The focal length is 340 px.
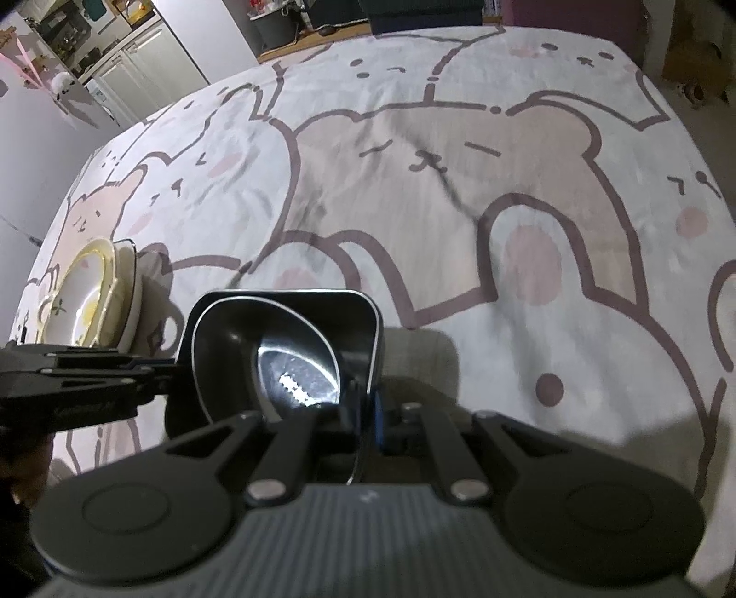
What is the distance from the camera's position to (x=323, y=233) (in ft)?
0.918

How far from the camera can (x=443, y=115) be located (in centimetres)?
30.1

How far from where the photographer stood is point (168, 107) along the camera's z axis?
54.4 centimetres

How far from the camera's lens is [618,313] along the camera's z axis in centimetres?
19.0

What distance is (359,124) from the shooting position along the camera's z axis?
32.6cm

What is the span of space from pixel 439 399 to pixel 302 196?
21.7 cm

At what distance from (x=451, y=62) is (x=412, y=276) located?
0.313m

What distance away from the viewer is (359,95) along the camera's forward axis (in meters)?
0.350

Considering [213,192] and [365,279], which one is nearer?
[365,279]

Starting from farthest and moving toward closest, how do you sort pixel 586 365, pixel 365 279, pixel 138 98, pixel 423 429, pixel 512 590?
pixel 138 98, pixel 365 279, pixel 586 365, pixel 423 429, pixel 512 590

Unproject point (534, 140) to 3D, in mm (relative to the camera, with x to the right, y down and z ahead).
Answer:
(153, -158, 261)

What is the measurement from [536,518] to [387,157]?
1.010ft

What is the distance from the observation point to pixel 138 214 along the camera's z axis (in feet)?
1.285

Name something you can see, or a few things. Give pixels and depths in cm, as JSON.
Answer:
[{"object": "black-rimmed dish", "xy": [131, 294], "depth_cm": 27.3}, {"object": "dark square metal dish", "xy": [321, 305], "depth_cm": 17.9}, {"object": "round steel bowl", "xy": [294, 368], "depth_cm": 18.3}]

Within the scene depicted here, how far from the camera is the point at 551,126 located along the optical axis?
0.863 feet

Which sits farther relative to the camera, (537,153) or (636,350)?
(537,153)

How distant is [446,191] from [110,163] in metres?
0.727

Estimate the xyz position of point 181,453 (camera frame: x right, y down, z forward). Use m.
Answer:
(-0.043, 0.033, 0.066)
